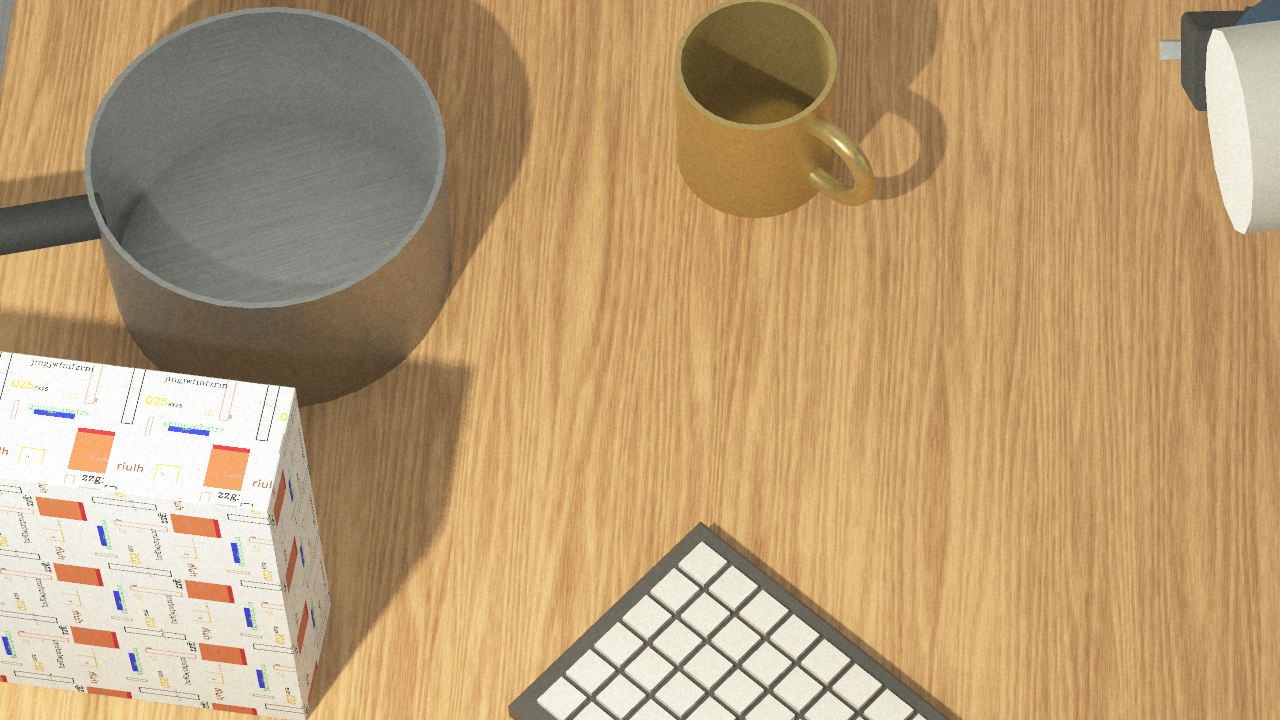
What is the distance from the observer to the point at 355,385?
7.178 ft

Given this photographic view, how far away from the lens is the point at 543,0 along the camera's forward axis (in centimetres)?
231.0

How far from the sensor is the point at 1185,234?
2.229 m

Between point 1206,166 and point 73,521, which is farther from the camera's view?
point 1206,166

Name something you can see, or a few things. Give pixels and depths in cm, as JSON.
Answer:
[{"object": "pot", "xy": [265, 202], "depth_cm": 224.5}]

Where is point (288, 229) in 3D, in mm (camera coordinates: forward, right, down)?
(2237, -171, -64)

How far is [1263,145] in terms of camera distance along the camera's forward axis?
5.777ft

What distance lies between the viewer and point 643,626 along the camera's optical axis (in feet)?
6.905

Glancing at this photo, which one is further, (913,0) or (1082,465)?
(913,0)

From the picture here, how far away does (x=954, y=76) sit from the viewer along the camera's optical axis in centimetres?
228.1

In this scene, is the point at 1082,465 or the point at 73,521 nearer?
the point at 73,521

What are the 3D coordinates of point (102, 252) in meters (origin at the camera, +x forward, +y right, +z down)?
(2.237, -0.262, -0.052)

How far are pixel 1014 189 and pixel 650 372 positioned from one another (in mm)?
206

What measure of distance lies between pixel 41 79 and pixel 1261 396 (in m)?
0.624

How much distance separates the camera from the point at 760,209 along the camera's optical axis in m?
2.233

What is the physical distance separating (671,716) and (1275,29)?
47.6 cm

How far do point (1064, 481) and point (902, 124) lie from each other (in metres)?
0.216

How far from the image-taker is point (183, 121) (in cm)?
224.0
